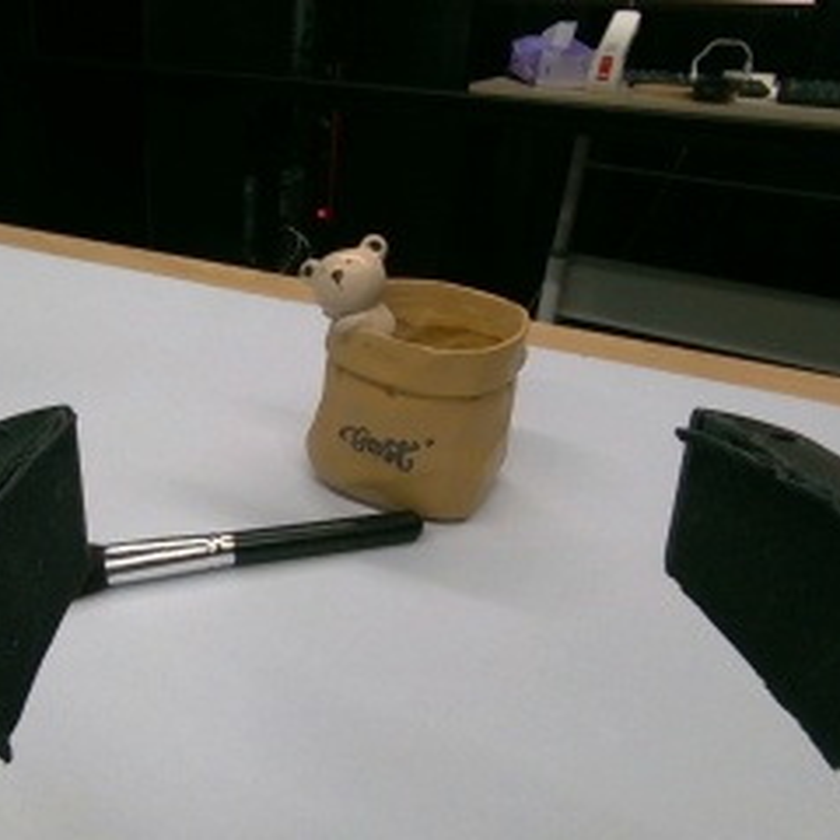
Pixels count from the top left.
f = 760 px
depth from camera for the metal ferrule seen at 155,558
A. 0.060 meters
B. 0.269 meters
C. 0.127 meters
B. 0.269 meters
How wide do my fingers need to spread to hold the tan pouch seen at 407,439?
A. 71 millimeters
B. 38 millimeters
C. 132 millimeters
A. 71 millimeters
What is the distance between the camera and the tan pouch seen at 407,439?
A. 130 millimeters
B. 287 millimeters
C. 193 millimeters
B. 287 millimeters
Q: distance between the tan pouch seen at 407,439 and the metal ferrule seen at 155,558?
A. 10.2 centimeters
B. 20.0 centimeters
A. 10.2 centimeters
